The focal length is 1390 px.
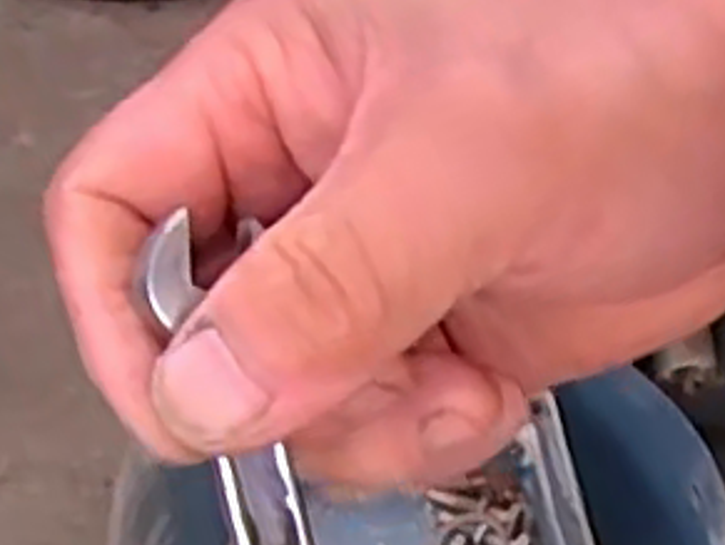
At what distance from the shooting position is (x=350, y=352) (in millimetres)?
190

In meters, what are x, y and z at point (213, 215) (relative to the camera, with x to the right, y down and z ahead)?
(-0.023, -0.009, 0.218)

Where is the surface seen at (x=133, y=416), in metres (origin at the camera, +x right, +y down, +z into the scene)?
(-0.033, 0.021, 0.199)

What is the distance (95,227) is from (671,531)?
36.0 cm

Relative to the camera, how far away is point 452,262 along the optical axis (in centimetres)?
19.0

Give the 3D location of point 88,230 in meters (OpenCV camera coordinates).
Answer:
(-0.041, -0.006, 0.209)

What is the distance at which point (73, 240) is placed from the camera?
0.688ft

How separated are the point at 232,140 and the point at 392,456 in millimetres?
56

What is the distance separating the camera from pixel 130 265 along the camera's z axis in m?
0.207

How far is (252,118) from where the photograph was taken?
214 mm

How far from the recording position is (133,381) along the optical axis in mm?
199

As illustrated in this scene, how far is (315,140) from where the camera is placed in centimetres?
21.0

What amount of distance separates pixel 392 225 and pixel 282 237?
0.015 m

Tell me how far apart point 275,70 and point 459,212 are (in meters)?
0.039

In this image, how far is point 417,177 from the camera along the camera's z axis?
19.0 cm

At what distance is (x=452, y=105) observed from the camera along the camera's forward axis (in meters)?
0.193

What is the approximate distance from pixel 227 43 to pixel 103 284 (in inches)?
1.61
